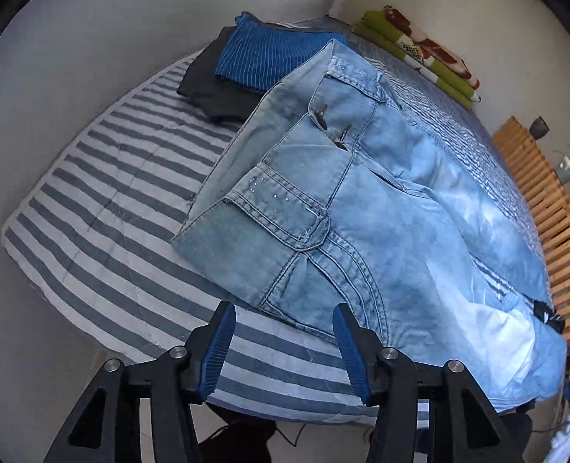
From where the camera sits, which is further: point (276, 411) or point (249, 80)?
point (249, 80)

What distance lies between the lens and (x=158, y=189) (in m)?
0.199

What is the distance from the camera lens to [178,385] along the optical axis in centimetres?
5.7

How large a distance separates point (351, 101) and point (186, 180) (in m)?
0.228

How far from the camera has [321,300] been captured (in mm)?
183

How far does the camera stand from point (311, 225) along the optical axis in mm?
203

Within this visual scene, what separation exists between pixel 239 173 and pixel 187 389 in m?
0.180

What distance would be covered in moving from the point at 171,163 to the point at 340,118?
0.208 metres

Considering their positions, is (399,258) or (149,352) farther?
(399,258)

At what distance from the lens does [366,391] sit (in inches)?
2.40

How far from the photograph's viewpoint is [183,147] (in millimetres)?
228

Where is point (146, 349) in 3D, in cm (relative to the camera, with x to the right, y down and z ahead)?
(-10.1, 8.5, 13.7)

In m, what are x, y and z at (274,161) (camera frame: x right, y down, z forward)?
(-0.010, -0.068, 0.225)

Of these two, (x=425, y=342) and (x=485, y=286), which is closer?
(x=425, y=342)

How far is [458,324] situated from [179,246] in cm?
30.3

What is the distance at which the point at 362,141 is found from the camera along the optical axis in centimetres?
28.8

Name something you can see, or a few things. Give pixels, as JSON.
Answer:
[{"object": "wooden slat rail", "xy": [543, 197]}]

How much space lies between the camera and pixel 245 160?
0.707ft
